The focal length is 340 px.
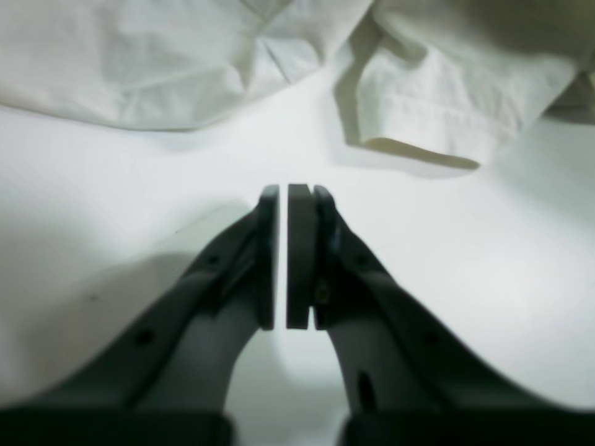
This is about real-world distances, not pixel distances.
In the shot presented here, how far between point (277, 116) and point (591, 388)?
0.18m

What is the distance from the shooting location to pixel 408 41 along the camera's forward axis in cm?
17.1

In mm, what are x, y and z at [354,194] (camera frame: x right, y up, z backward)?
(27, 13, -159)

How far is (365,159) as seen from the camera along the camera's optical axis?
16.7cm

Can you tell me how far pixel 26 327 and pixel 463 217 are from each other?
0.19 m

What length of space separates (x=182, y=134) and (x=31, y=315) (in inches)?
3.85

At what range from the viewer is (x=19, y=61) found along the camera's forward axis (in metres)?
0.17

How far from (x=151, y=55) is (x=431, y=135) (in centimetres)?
14.7

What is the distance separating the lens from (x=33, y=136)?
6.14 inches

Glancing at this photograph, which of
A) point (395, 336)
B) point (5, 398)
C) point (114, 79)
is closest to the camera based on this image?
point (395, 336)

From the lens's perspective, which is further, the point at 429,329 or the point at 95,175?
the point at 95,175

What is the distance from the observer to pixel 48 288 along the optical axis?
132 mm

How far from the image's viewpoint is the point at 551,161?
18.1cm

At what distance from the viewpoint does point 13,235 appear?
13.9 centimetres

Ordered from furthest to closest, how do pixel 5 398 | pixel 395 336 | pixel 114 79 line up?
pixel 114 79
pixel 5 398
pixel 395 336

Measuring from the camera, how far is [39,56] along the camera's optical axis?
17.1 cm

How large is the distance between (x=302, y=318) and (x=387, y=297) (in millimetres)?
33

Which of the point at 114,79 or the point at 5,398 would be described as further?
the point at 114,79

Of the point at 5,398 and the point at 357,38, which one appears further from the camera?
the point at 357,38

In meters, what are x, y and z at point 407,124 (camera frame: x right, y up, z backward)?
(0.051, 0.045, -0.157)

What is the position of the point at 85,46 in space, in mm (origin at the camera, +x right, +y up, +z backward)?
(-112, 94, -176)

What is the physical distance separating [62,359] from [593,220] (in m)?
0.25

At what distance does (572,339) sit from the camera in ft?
0.48
